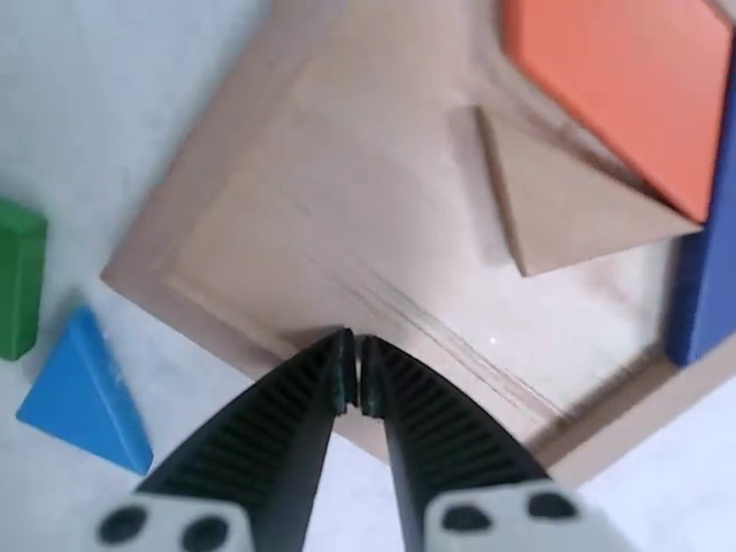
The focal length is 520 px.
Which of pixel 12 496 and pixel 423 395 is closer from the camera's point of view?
pixel 423 395

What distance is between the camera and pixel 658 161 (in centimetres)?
10.6

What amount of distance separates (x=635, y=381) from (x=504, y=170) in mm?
67

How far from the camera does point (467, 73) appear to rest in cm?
10.6

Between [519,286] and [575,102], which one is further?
[519,286]

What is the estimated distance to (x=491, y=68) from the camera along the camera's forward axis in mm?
105

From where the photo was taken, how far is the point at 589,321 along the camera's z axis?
4.98 inches

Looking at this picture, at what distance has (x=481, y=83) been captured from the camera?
10.6cm

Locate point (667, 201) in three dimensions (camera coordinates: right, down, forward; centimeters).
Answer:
(6.2, -1.6, 11.2)

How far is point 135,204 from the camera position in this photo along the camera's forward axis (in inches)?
4.48

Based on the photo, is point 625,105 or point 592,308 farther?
point 592,308

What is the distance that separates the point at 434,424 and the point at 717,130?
81 mm

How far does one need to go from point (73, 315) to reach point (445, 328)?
8.9 cm

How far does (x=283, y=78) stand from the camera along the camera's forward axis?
0.343 feet

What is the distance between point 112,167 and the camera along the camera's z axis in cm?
11.0

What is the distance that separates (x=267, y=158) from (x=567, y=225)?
0.218 ft

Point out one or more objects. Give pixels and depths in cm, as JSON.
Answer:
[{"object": "wood-coloured triangle", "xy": [564, 201], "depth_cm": 11.0}, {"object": "tray", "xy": [266, 220], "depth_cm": 11.8}]

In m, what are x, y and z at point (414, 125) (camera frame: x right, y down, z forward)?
(0.008, -0.032, 0.110)
